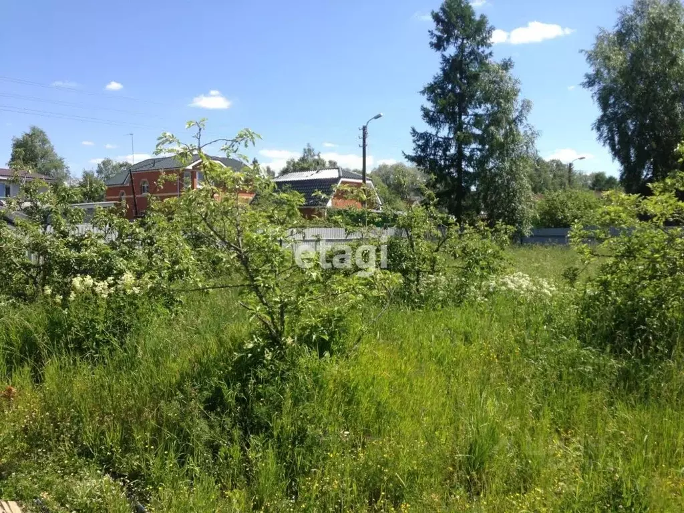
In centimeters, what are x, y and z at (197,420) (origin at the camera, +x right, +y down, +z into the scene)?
(-99, 113, 342)

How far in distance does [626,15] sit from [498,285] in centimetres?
2718

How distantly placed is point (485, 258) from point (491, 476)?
467 cm

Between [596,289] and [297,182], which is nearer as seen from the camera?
[596,289]

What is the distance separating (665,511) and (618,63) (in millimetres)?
28790

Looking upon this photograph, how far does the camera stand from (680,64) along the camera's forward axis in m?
25.0

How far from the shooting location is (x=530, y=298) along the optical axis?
6266 mm

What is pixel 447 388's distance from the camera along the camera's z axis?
4008 mm

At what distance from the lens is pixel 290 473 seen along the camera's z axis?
10.1 feet

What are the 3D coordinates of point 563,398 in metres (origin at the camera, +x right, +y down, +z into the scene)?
(1.73, 1.11, 3.88)

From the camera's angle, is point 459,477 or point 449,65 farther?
point 449,65

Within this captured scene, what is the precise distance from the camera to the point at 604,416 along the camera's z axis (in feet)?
11.9

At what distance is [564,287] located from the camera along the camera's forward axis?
6.90 m

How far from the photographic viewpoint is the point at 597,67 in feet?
89.2

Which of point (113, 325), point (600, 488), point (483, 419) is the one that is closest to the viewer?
point (600, 488)

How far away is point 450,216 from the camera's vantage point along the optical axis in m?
7.74

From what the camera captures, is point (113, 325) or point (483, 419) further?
point (113, 325)

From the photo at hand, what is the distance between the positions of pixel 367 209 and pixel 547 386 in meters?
3.86

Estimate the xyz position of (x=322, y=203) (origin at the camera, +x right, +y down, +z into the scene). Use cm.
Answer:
(-26, -72, 676)

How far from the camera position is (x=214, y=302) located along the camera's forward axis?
661 cm

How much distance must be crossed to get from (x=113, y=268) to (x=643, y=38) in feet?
96.2

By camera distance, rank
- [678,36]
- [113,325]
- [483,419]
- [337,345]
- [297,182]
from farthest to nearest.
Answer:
[297,182]
[678,36]
[113,325]
[337,345]
[483,419]

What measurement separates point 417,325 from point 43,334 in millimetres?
3891
